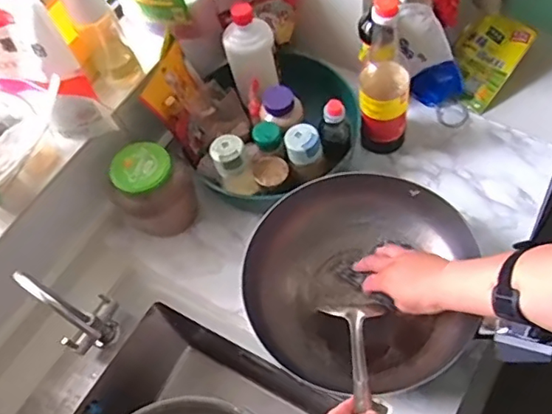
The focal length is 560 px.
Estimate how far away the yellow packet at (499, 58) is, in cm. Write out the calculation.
Edges: (527, 25), (469, 108)
Real span ≈ 17.9 cm
Span in pixels = √((527 − 469)² + (108 − 25)²) = 101 px
Distance from the camera = focal length × real span ÷ span in pixels = 560 × 17.9 ÷ 101 = 99.2 cm
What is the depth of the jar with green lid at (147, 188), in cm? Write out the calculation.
Edges: (154, 142), (154, 236)
Real span ≈ 14.0 cm
Span in pixels = 236 − 142 = 94 px
Distance from the camera = focal length × real span ÷ span in pixels = 560 × 14.0 ÷ 94 = 83.4 cm
